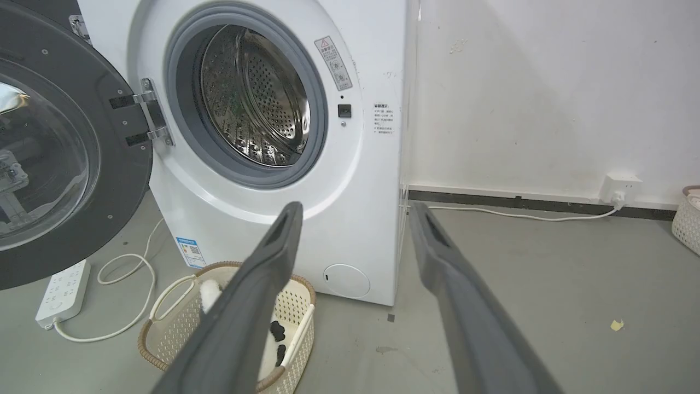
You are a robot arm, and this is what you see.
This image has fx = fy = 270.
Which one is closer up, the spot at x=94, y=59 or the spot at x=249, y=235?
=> The spot at x=94, y=59.
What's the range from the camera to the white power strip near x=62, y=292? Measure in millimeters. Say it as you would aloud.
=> Seven hundred thirty-seven millimetres.
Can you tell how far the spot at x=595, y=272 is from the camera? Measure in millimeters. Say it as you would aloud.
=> Seven hundred twenty-two millimetres.
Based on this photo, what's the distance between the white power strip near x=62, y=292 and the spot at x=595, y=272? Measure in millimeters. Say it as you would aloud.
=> One thousand five hundred sixteen millimetres.
